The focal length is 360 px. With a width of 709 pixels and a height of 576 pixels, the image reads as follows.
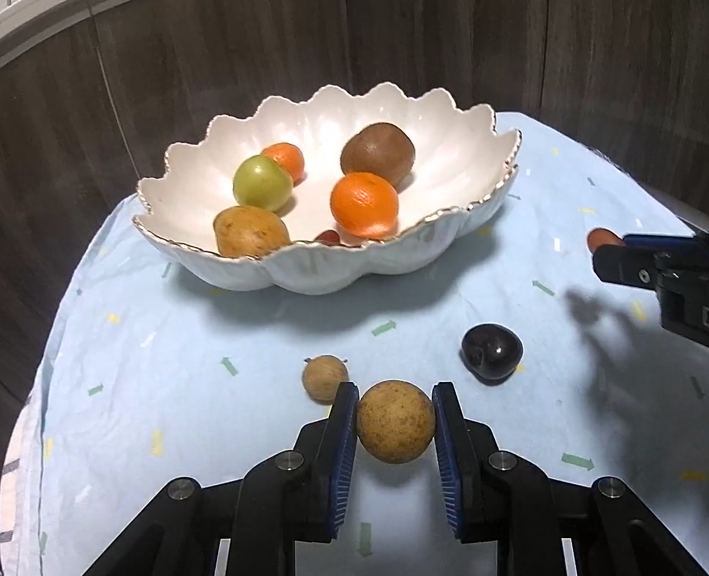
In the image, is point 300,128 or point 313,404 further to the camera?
point 300,128

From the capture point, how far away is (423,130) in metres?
0.318

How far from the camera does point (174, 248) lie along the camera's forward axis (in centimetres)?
16.2

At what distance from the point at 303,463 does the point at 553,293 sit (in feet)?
0.604

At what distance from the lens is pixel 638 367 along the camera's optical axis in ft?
0.486

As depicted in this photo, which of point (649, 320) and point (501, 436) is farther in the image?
point (649, 320)

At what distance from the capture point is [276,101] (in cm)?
34.0

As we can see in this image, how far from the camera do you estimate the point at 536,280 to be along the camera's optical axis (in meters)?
0.206

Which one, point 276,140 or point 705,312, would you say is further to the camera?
point 276,140

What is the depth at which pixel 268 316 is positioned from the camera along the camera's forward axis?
0.709 feet

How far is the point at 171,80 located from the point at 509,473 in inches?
22.57

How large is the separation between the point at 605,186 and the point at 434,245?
9.13 inches

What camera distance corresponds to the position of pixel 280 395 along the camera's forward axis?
0.175 metres

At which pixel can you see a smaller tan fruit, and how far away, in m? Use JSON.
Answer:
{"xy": [326, 376], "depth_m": 0.161}

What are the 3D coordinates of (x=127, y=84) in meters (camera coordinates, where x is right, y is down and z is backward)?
(-0.320, -0.277, -0.369)

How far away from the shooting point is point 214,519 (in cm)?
6.2

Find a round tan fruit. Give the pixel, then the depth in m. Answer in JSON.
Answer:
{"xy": [395, 420], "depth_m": 0.100}

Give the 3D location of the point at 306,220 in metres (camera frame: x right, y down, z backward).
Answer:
(-0.038, -0.052, -0.274)

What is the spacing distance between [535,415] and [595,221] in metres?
0.183
